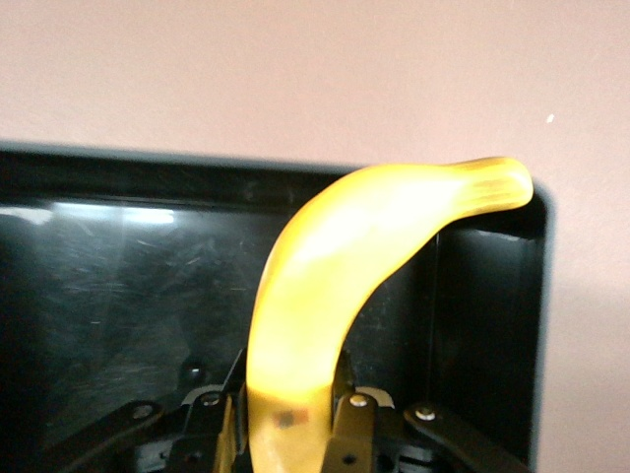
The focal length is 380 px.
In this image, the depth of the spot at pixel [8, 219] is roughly 0.231 metres.
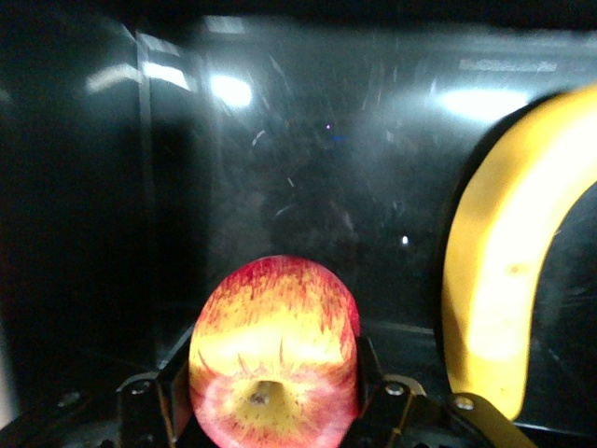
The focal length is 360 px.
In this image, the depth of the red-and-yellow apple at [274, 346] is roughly 0.118 metres.
